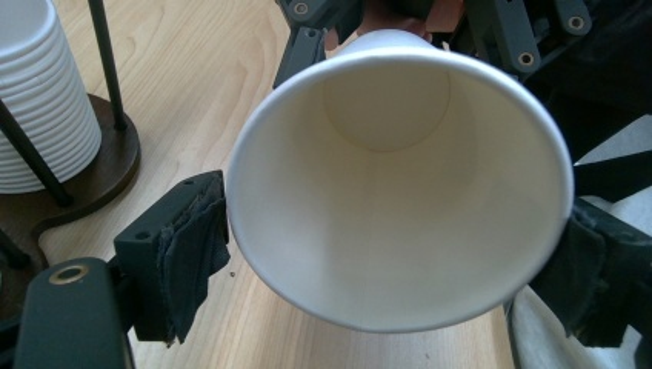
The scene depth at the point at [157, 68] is 29.0 centimetres.
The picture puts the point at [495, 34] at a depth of 11.3 centimetres.
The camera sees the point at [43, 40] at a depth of 14.8 centimetres.
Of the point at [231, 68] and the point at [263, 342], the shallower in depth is the point at [263, 342].
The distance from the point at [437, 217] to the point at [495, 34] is 6.7 centimetres.
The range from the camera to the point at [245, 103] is 29.2 centimetres.
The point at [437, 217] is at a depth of 10.1 centimetres.
